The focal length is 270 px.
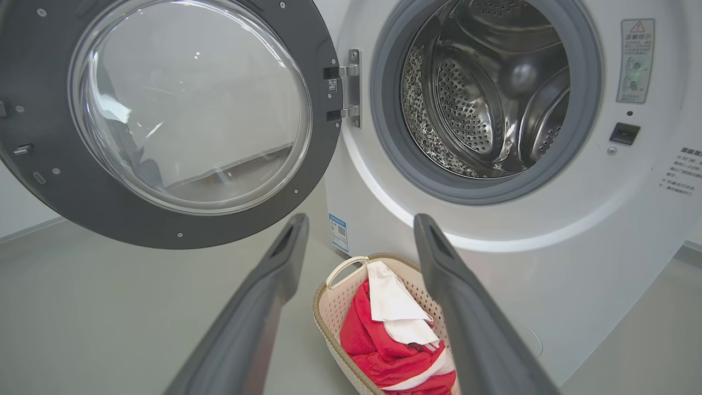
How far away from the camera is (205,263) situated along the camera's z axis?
2.403ft

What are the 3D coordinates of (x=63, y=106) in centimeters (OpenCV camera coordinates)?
(-29.9, -9.4, 26.9)

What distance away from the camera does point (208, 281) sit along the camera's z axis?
2.223 ft

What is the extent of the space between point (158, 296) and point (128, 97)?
1.794 ft

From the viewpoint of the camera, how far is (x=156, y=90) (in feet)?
0.951

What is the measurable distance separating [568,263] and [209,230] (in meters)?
0.507

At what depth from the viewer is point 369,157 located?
0.528m

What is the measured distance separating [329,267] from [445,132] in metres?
0.485

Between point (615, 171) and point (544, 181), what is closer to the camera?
point (615, 171)

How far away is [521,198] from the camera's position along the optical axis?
0.366 metres

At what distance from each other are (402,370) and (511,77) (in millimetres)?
636

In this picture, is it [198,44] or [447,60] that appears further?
[447,60]

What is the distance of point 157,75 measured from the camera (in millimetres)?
286

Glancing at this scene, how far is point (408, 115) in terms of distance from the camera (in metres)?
0.493

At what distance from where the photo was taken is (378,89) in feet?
1.476

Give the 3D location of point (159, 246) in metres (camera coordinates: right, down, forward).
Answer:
(-0.275, 0.074, 0.386)

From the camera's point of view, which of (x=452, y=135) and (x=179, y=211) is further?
(x=452, y=135)
